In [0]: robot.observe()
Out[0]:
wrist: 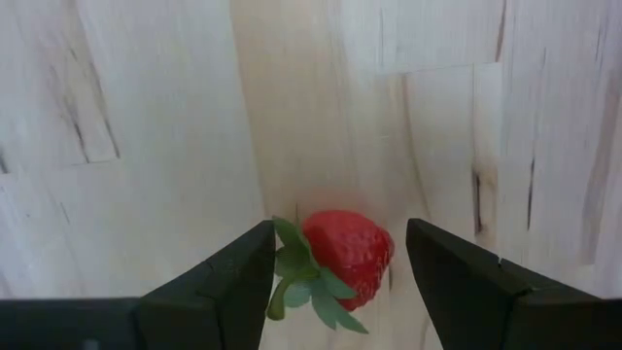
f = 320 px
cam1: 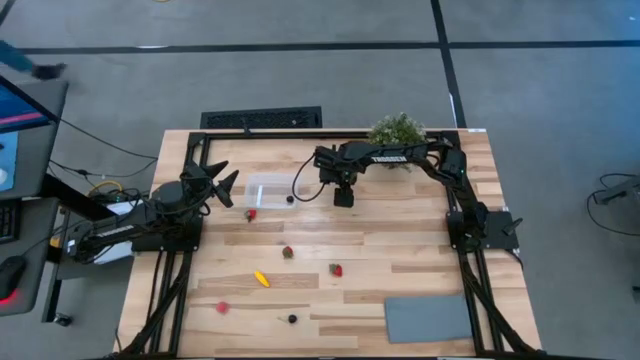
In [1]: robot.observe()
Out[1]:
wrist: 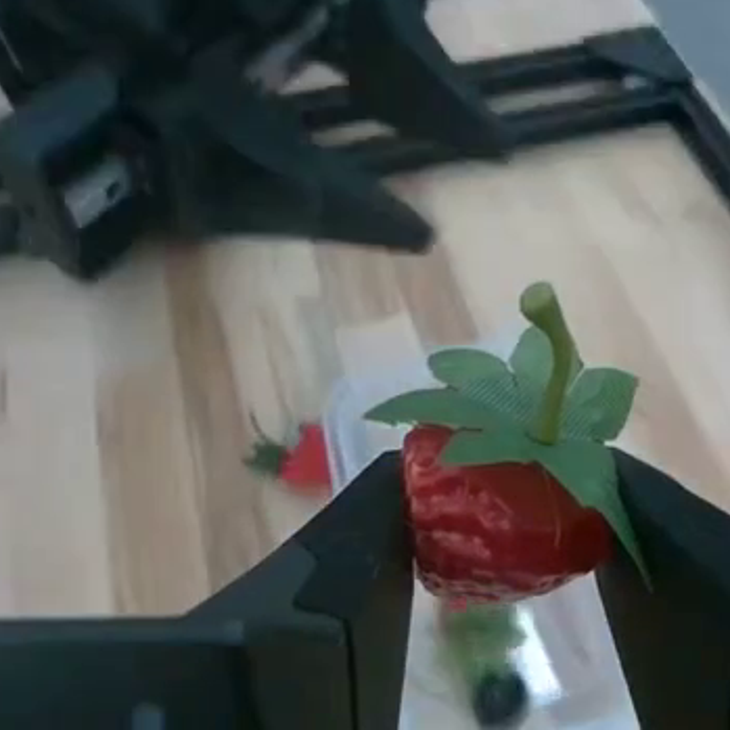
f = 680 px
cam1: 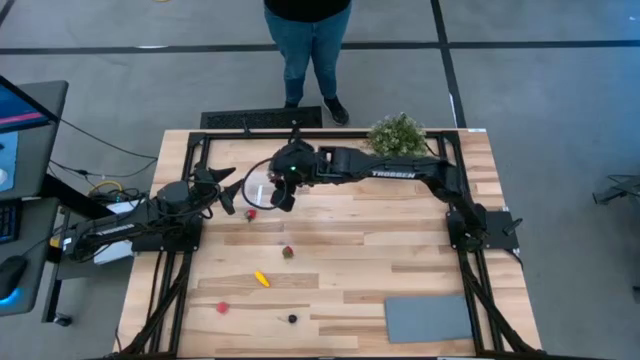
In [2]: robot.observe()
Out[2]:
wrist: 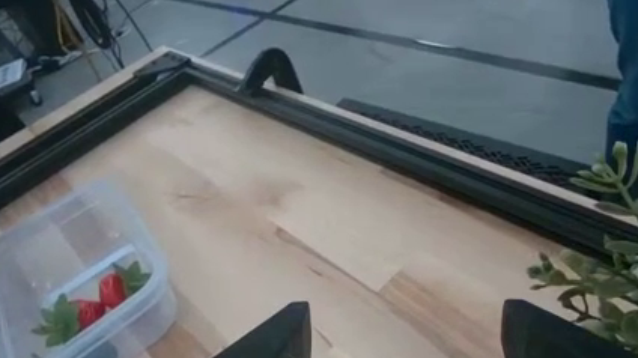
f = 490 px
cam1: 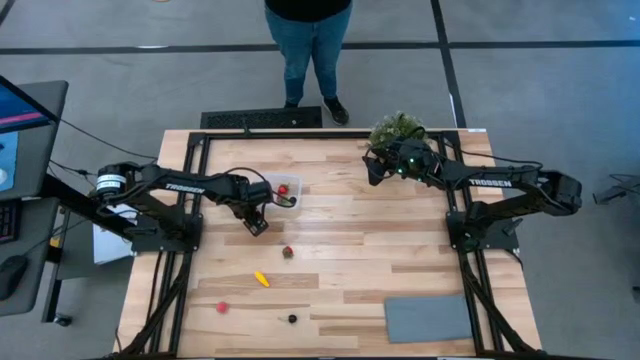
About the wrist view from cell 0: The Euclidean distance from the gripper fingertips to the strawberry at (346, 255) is 9 mm.
